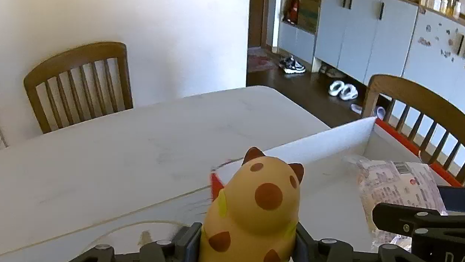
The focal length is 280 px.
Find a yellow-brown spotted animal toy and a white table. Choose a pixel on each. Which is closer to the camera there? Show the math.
Yellow-brown spotted animal toy: at (250, 219), depth ≈ 11.3 cm
White table: at (99, 167), depth ≈ 43.7 cm
Compare the depths: 11.3 < 43.7
Answer: yellow-brown spotted animal toy
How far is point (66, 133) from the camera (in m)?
0.503
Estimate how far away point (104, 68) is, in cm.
100.0
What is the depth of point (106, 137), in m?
0.501
